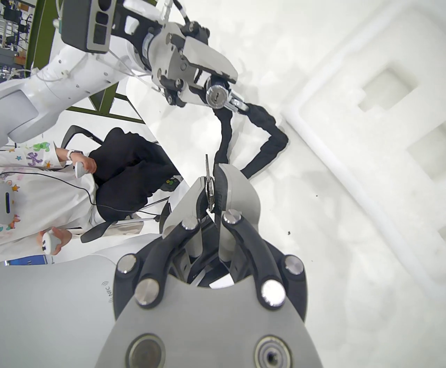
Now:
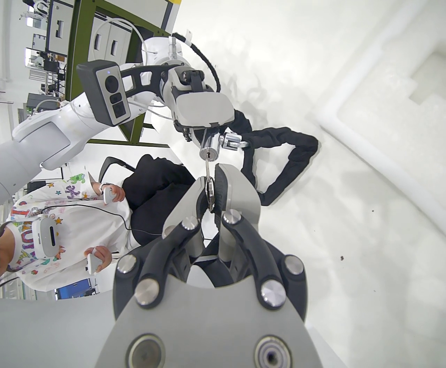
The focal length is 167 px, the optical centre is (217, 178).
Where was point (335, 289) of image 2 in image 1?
hidden
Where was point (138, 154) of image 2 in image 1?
[107, 126]
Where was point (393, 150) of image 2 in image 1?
[337, 147]
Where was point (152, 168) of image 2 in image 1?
[123, 143]
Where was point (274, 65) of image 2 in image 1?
[254, 56]
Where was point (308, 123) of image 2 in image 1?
[276, 116]
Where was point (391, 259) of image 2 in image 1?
[327, 237]
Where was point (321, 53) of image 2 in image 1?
[296, 54]
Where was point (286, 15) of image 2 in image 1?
[271, 11]
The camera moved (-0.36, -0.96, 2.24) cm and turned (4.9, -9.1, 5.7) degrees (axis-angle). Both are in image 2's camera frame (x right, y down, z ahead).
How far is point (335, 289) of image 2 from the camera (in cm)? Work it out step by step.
In image 1: hidden, so can't triangulate
Depth by eye ≈ 24.1 cm
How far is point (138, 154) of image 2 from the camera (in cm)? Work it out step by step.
In image 1: (107, 126)
Lens distortion: small
Corrected for the turn = (107, 126) rotated by (-4.9, 9.1, -5.7) degrees = (140, 154)
Shift in x = 140 - 138 = 2 px, too small to triangulate
Depth by eye ≈ 206.1 cm
